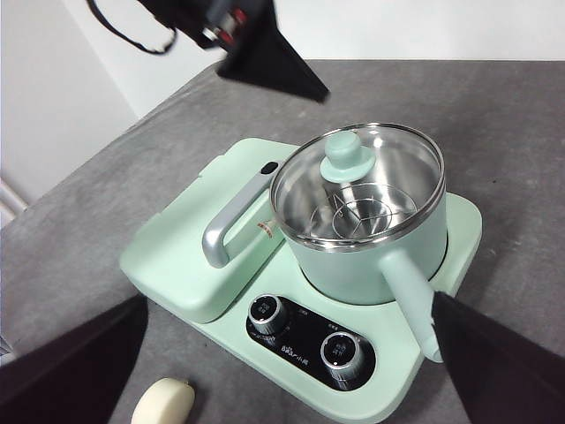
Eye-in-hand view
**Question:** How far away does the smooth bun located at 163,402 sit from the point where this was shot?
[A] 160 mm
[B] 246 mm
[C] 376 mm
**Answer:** [C] 376 mm

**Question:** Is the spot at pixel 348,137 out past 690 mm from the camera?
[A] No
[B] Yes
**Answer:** [A] No

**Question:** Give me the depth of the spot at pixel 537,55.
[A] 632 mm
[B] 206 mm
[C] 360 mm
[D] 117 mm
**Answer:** [A] 632 mm

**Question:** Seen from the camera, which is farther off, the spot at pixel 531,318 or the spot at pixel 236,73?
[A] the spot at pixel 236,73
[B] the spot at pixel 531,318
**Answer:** [B] the spot at pixel 531,318

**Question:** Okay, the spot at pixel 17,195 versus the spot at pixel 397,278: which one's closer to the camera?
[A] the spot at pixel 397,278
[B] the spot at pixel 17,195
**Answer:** [A] the spot at pixel 397,278

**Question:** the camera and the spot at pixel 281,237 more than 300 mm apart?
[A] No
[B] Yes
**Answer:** [B] Yes

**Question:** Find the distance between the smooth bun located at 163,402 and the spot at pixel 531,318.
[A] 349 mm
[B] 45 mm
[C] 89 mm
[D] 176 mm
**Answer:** [A] 349 mm

